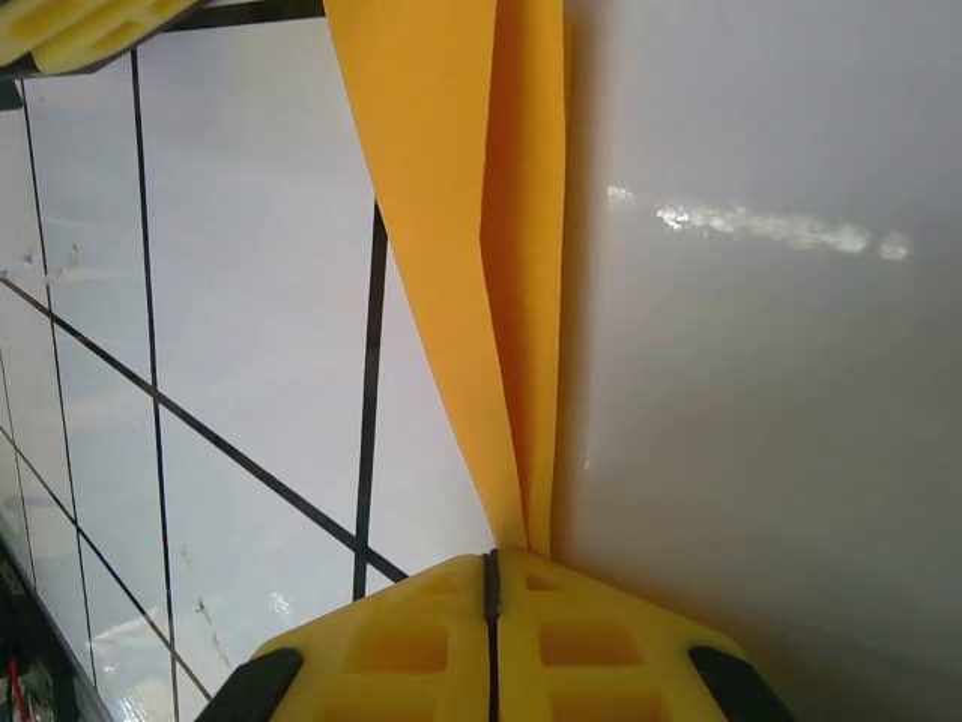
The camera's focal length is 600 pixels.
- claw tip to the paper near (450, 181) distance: 62 millimeters
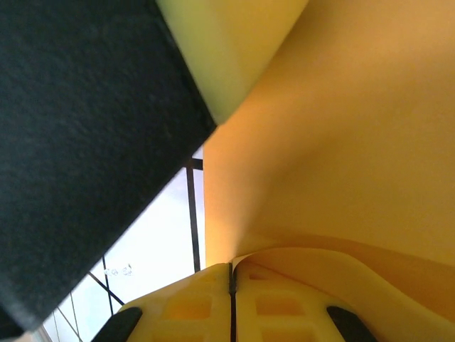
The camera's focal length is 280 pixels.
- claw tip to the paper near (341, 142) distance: 56 millimeters
